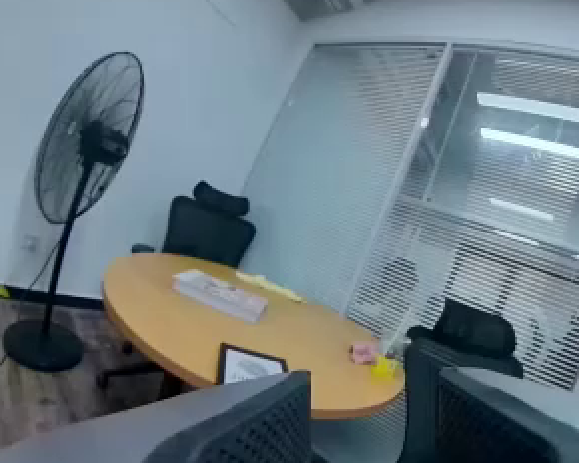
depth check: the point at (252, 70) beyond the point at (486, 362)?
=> Yes
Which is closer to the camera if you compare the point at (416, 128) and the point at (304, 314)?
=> The point at (304, 314)
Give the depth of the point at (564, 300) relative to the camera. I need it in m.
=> Around 0.84 m
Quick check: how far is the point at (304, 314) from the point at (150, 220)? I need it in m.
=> Around 1.26 m
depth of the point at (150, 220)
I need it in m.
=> Around 1.91 m
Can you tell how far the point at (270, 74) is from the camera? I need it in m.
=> Around 2.14 m
